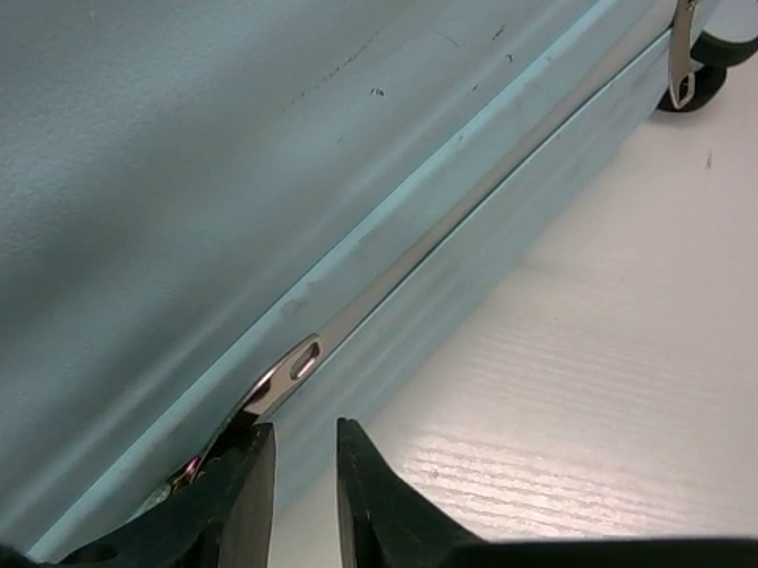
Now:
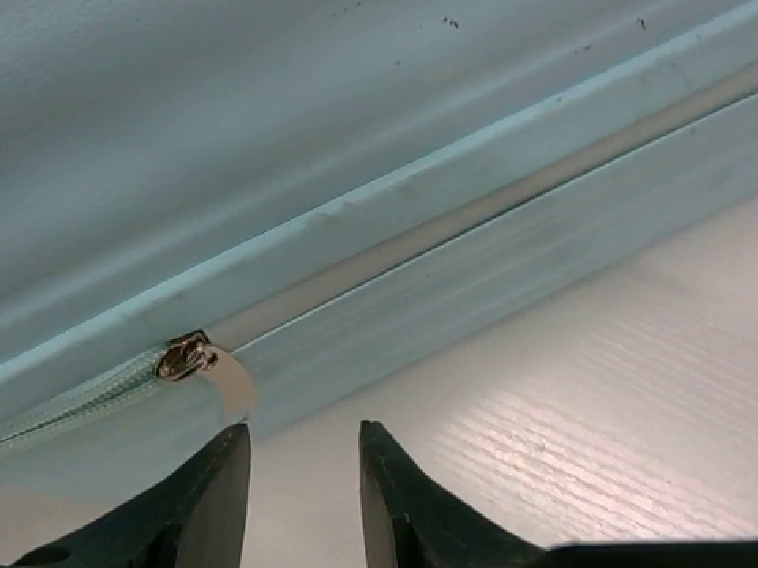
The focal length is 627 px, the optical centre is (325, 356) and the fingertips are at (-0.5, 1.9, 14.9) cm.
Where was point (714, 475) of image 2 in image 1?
[592, 457]
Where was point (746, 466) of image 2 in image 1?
[616, 441]
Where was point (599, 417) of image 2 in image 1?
[478, 430]
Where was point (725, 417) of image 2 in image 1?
[587, 401]
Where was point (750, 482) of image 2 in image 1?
[624, 455]
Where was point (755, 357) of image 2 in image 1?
[598, 341]
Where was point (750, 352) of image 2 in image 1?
[593, 338]
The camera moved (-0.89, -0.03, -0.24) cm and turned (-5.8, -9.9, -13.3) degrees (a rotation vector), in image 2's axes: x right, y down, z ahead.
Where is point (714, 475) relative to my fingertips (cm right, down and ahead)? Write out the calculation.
Same point in image 1: (592, 457)
Lens distortion: small, but there's too little parallax to triangulate reliably
Depth ~ 24.8 cm
Right of the camera ~ 15.6 cm
Down from the camera ~ 4.8 cm
Offset = (right, down, depth) - fingertips = (15.6, 4.8, 24.8) - (-0.5, 1.9, 14.9) = (16.1, 2.9, 9.9) cm
Between the fingers? no
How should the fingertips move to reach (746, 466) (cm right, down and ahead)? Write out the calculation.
Same point in image 1: (616, 441)
Lens distortion: small, but there's too little parallax to triangulate reliably
Depth ~ 24.8 cm
Right of the camera ~ 16.9 cm
Down from the camera ~ 4.4 cm
Offset = (right, down, depth) - fingertips = (16.9, 4.4, 24.8) - (-0.5, 1.9, 14.9) = (17.4, 2.5, 9.9) cm
Between the fingers? no
